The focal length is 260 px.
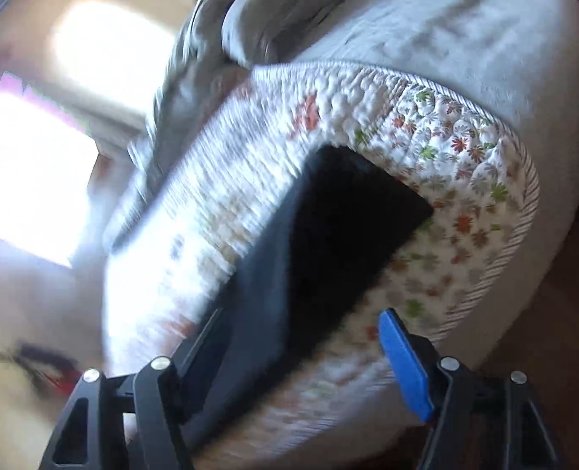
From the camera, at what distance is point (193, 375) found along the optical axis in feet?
0.240

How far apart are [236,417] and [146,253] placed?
70.4cm

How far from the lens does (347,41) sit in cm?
29.6

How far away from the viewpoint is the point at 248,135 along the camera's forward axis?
396 millimetres

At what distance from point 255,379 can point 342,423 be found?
8.6 cm

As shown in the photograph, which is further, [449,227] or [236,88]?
[236,88]

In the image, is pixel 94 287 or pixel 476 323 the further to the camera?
pixel 94 287

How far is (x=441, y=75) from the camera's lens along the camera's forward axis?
0.550 feet

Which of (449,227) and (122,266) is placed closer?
(449,227)

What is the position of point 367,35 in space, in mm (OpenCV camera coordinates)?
(100, -277, 264)

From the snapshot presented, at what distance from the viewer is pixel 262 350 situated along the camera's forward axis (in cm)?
20.5

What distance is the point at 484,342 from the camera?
12.4cm

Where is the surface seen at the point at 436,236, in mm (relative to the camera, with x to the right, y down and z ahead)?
(92, 0, 144)

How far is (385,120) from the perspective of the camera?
0.197 meters

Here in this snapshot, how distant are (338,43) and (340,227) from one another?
31.7 centimetres

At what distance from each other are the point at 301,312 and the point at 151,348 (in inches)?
17.05

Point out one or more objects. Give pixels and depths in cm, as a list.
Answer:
- leg cuffs (359, 208): 17.5 cm

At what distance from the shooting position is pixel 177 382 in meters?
0.067
